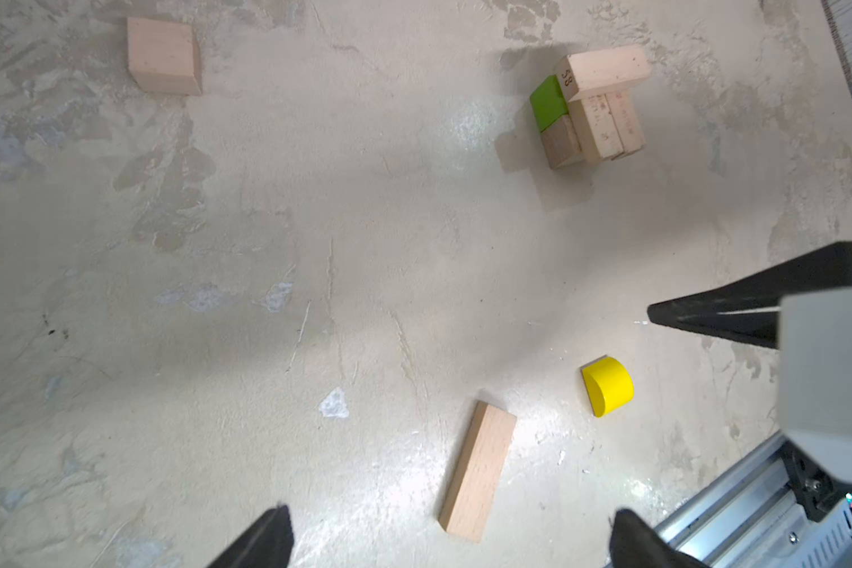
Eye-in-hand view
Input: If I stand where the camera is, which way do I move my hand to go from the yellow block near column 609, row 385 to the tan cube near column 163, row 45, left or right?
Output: Left
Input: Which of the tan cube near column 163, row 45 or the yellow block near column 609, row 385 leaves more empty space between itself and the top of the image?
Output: The yellow block
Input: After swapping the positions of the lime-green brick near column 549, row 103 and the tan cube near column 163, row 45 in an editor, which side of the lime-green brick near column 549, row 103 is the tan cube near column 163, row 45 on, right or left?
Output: Right
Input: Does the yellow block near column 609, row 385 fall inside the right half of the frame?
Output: Yes
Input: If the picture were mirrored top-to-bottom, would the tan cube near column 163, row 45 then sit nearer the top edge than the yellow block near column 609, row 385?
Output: No
